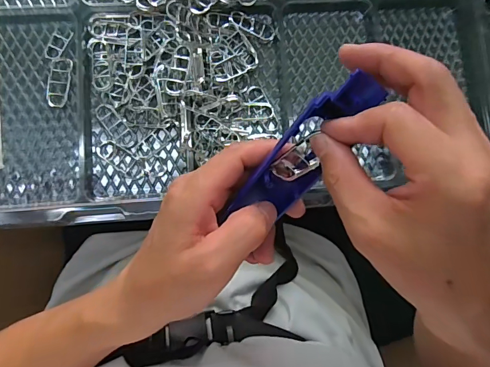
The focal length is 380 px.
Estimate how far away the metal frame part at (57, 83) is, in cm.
39.5
